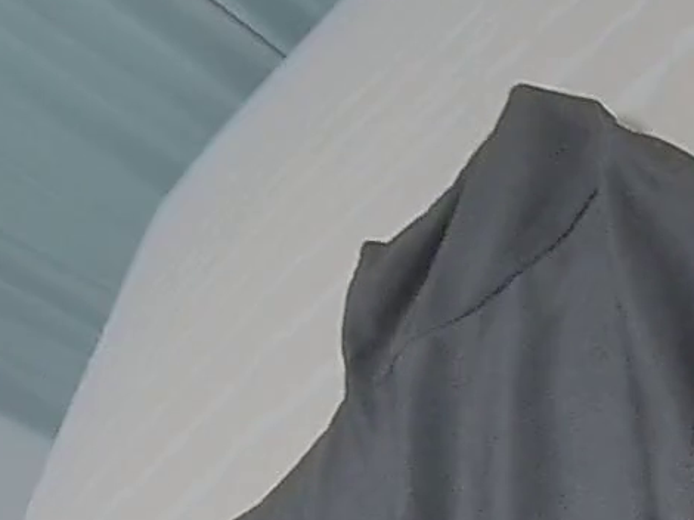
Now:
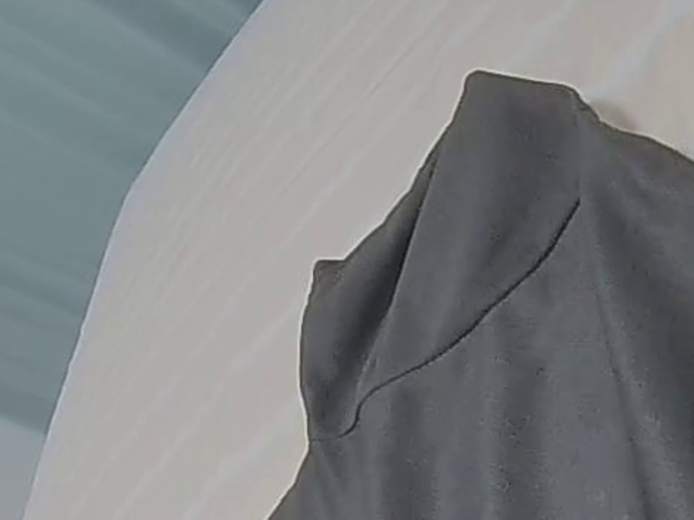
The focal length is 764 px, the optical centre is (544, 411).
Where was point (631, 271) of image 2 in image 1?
[636, 236]
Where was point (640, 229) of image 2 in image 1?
[645, 205]
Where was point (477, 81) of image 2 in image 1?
[520, 93]
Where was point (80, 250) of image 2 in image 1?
[104, 260]
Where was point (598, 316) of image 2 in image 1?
[607, 274]
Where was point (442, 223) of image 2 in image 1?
[480, 206]
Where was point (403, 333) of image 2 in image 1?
[438, 296]
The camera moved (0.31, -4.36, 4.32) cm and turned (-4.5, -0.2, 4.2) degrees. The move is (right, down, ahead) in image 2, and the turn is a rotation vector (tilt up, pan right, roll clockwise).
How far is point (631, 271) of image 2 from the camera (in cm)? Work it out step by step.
Same point in image 1: (636, 236)
Lens distortion: small
Without the rotation = (636, 236) rotated by (4.5, 0.2, -4.2) degrees = (625, 165)
Shift in y = 165 − 271 = -106 px
Pixels from centre = 165 − 411 = -246 px
Depth = (focal length × move down − pixels from centre × move ahead) ÷ shift = (764 × (-4.36) − (-246) × 4.32) ÷ (-106) = (-3331.04 − (-1062.72)) ÷ (-106) = -2268.32 ÷ (-106) = 21.4 cm
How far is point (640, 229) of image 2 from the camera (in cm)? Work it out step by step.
Same point in image 1: (645, 205)
Lens distortion: small
Without the rotation = (645, 205) rotated by (4.5, 0.2, -4.2) degrees = (632, 132)
Shift in y = 132 − 229 = -97 px
Pixels from centre = 132 − 411 = -279 px
Depth = (focal length × move down − pixels from centre × move ahead) ÷ shift = (764 × (-4.36) − (-279) × 4.32) ÷ (-97) = (-3331.04 − (-1205.28)) ÷ (-97) = -2125.76 ÷ (-97) = 21.9 cm
